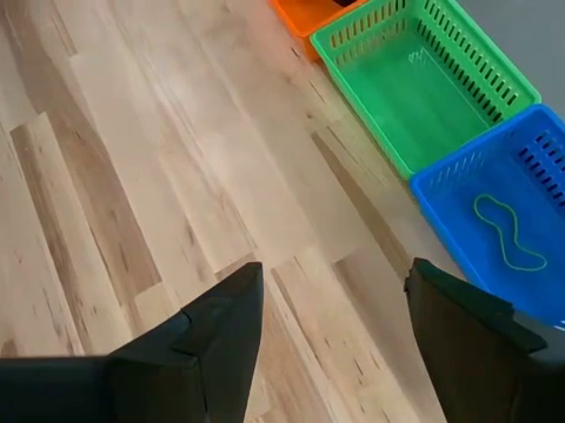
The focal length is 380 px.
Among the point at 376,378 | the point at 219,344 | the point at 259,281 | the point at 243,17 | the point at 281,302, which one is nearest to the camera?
the point at 219,344

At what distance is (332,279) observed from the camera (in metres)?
0.315

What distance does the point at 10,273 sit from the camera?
37.3 centimetres

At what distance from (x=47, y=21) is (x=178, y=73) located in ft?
0.611

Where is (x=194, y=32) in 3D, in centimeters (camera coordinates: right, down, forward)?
(-9.1, -18.9, 40.9)

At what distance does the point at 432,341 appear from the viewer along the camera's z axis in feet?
0.285

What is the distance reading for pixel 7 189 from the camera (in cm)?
39.9

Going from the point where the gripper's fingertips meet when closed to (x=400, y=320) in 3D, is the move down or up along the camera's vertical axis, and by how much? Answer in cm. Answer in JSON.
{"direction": "down", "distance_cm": 6.7}

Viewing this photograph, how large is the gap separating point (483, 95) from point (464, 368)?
0.302 metres

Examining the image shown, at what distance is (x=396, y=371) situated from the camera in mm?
287

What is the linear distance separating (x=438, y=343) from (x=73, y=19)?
0.514 m

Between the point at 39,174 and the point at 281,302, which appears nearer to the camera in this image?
the point at 281,302

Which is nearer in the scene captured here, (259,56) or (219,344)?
(219,344)

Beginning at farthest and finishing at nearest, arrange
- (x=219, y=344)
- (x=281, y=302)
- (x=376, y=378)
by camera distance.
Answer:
(x=281, y=302)
(x=376, y=378)
(x=219, y=344)

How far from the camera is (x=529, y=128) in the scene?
272 mm

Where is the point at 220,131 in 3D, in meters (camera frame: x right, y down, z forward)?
(-0.058, -0.077, 0.371)

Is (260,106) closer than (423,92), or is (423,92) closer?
(423,92)

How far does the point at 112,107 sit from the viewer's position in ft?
1.319

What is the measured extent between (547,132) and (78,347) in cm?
41.4

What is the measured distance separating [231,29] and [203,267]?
9.66 inches

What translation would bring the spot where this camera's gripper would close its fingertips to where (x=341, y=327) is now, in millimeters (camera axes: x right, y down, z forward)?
(31, 73, 195)

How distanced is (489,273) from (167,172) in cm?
29.3

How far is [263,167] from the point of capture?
13.89 inches

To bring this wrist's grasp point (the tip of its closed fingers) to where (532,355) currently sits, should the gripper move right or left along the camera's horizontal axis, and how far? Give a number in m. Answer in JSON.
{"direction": "right", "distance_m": 0.021}

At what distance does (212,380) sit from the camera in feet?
0.212

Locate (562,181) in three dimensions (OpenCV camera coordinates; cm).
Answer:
(20.8, -2.2, 27.2)

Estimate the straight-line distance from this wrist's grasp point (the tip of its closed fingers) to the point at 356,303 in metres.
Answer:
0.210
